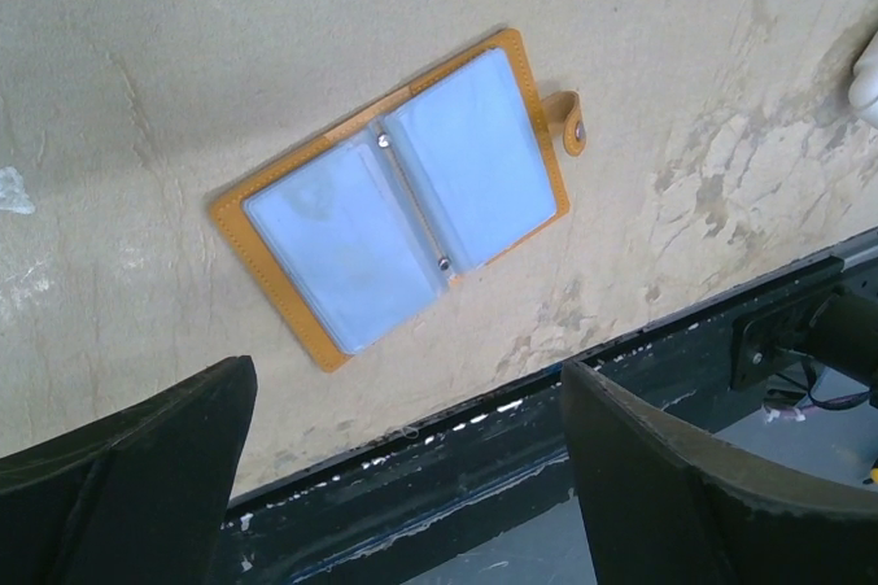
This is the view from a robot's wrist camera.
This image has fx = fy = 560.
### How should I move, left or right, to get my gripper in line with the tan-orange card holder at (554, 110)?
right

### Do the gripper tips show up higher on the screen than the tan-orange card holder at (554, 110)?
no

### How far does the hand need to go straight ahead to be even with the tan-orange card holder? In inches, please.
6.8 inches

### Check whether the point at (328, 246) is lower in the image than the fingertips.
no

